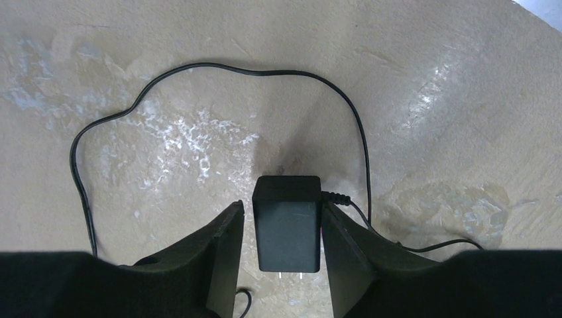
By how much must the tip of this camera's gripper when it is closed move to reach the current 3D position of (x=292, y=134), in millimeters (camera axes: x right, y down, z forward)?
(5, -41, 4)

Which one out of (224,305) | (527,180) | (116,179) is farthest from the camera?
(116,179)

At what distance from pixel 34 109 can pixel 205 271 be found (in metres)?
0.159

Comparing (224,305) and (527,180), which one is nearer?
(224,305)

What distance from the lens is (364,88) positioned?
0.458 ft

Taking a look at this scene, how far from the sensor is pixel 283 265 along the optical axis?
15.6 centimetres

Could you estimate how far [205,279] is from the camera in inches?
2.93

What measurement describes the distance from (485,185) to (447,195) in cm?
2.0

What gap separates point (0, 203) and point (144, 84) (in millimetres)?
143

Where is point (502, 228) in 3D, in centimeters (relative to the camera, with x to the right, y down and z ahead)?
(12.5, 3.8, 16.5)

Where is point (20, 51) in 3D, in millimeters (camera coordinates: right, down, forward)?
(-138, -58, 147)

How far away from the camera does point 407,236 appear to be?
17.2 centimetres

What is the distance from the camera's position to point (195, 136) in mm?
158

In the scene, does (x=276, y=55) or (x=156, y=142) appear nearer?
(x=276, y=55)

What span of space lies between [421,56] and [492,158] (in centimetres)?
6.7

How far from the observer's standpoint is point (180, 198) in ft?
0.578

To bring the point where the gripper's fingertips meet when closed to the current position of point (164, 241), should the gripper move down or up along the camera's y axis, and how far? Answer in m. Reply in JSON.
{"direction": "down", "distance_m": 0.026}

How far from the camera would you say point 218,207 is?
0.176 m

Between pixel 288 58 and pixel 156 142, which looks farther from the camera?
pixel 156 142

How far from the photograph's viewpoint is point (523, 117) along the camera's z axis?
138 millimetres

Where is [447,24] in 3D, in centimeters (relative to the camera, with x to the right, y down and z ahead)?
(7.1, -6.1, 12.5)

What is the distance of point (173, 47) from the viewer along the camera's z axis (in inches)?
5.50

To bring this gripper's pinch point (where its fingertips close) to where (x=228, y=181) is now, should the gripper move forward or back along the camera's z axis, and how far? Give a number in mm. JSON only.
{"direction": "forward", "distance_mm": 20}

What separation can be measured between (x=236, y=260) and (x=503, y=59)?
14.8 cm

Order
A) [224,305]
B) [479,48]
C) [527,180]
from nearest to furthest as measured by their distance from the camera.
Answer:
[224,305], [479,48], [527,180]

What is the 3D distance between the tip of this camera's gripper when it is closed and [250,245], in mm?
52

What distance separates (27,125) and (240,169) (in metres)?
0.127
